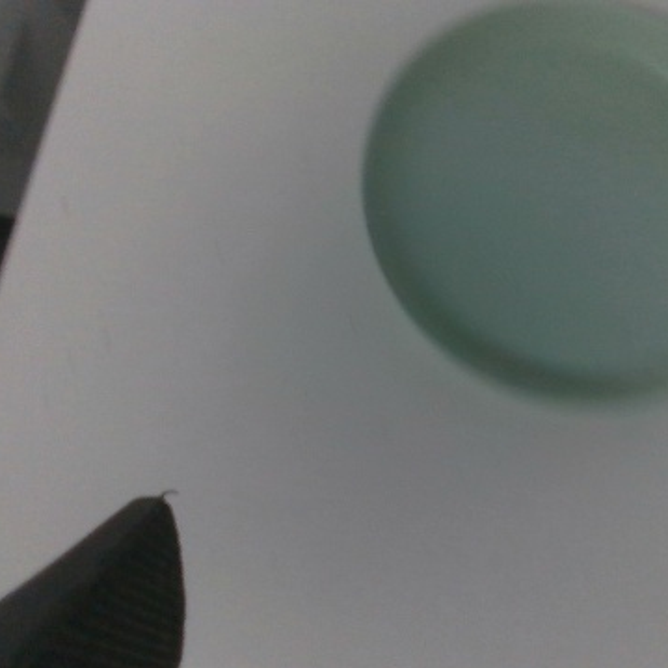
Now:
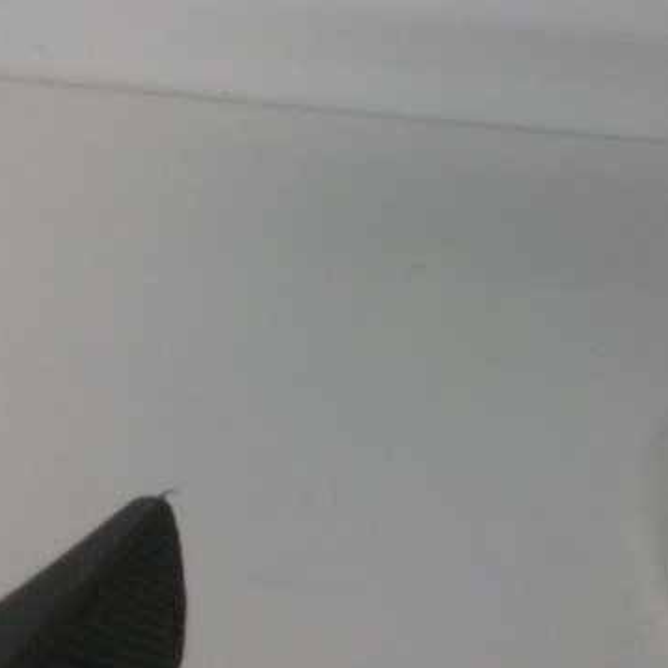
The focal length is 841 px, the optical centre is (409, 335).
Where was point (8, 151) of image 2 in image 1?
out of view
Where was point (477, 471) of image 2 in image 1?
out of view
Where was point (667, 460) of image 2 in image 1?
out of view
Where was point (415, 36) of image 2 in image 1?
out of view
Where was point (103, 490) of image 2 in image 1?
[327, 297]
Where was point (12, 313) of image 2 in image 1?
[241, 81]
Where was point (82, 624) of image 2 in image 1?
on the gripper
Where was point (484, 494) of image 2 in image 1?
out of view
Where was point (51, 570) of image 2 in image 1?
on the gripper
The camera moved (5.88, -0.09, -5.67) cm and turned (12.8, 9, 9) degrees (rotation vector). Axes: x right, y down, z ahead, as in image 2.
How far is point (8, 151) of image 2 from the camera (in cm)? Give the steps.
In image 1: out of view, so can't triangulate
Depth by eye ≈ 49.9 cm
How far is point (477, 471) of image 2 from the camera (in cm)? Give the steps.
In image 1: out of view, so can't triangulate
Depth by eye ≈ 44.0 cm
